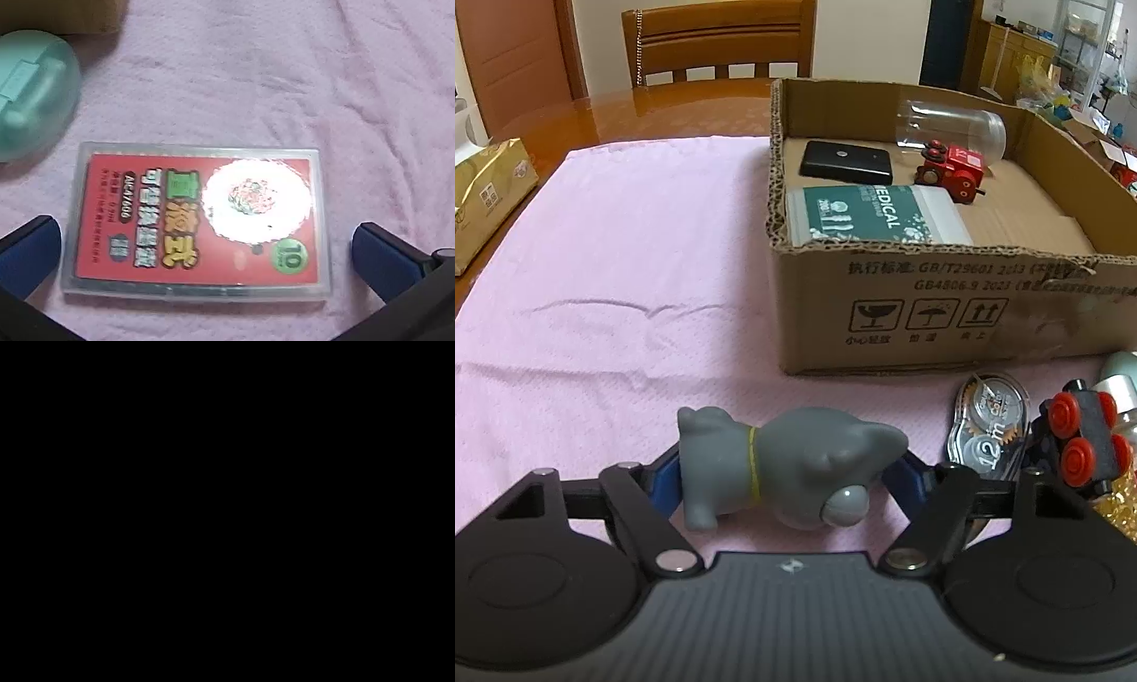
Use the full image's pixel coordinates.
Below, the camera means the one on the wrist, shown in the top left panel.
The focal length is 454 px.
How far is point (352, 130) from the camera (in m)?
0.173
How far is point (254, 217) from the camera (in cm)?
14.4
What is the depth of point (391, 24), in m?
0.203
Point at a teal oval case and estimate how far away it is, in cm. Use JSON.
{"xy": [14, 94], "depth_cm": 15.5}
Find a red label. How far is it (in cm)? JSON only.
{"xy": [199, 225], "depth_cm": 14.3}
